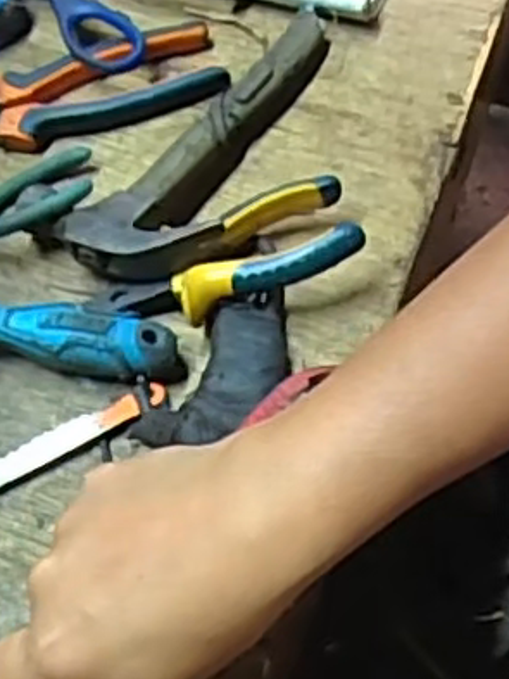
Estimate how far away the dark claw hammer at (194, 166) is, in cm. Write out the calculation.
Edges: (77, 260), (329, 39)
True span across the view ≈ 17.9 cm
Apparent span = √((329 − 77)² + (260 − 39)²) = 335 px
Focal length ≈ 1050 px
Distance = focal length × true span ÷ apparent span = 1050 × 17.9 ÷ 335 = 56.1 cm
